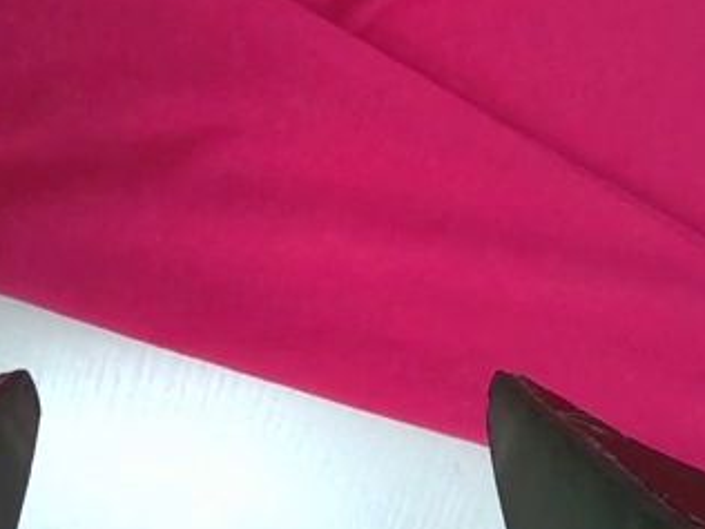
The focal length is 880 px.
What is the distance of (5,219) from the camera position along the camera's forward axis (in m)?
0.234

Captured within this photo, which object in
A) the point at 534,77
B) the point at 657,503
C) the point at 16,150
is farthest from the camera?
the point at 534,77

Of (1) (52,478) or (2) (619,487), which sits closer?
(2) (619,487)

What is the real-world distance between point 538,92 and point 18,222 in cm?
16.4

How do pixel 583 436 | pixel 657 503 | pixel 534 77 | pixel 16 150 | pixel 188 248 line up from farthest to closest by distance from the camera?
pixel 534 77 → pixel 188 248 → pixel 16 150 → pixel 583 436 → pixel 657 503

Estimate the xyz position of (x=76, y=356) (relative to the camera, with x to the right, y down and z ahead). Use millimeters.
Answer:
(-82, 27, 254)

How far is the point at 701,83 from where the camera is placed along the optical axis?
0.306 m

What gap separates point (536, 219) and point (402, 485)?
0.100 meters

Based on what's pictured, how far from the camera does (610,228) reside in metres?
0.303

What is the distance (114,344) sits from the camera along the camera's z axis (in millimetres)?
257

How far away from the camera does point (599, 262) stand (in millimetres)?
305

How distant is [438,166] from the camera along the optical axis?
0.906ft

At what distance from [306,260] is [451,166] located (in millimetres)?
54

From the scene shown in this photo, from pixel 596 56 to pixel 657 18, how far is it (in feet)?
0.080

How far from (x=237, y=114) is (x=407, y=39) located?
57 millimetres

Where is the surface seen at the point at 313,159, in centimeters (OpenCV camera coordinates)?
(-1.2, -3.1, 26.1)

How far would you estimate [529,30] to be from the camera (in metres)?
0.280

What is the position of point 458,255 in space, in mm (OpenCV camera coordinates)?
(34, -3, 286)

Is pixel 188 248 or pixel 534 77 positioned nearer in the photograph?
pixel 188 248

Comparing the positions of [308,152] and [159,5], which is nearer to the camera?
[159,5]

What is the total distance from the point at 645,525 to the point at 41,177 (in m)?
0.192

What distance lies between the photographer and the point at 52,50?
230 mm

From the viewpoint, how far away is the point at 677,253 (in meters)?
0.315
